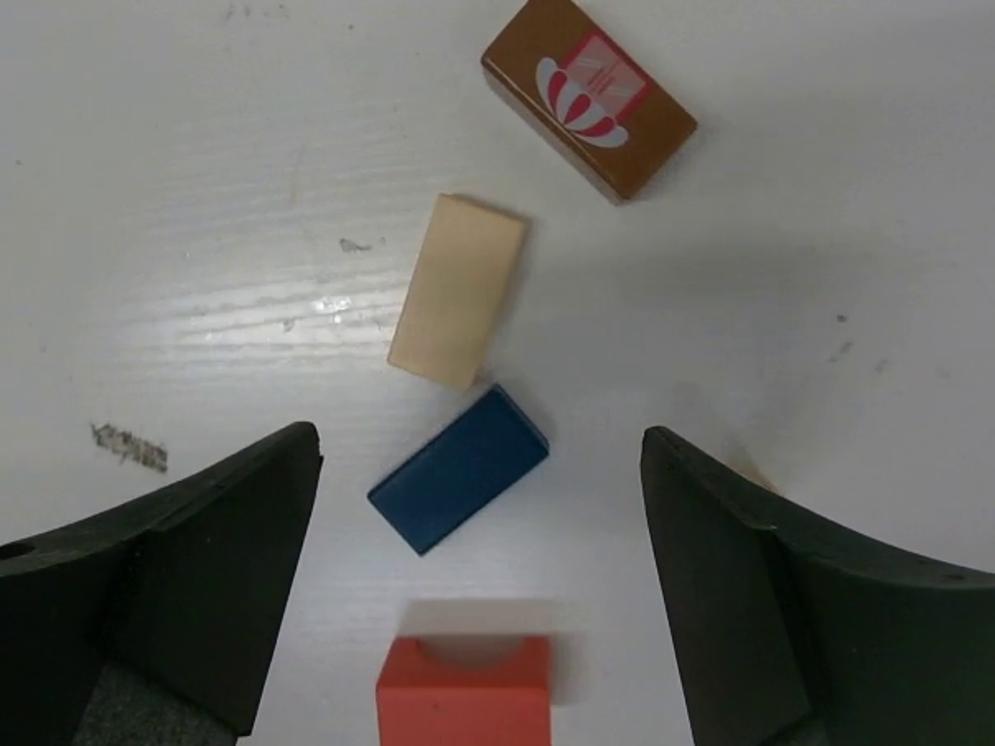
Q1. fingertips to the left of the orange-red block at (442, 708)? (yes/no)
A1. no

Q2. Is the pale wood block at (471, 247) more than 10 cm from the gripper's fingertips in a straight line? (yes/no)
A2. no

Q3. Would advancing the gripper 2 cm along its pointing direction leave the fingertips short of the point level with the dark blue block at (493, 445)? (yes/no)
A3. yes

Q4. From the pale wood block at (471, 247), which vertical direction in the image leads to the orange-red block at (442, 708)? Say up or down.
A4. down

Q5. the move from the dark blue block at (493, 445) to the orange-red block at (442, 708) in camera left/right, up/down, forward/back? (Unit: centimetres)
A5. left: 2 cm, then down: 9 cm, then back: 0 cm

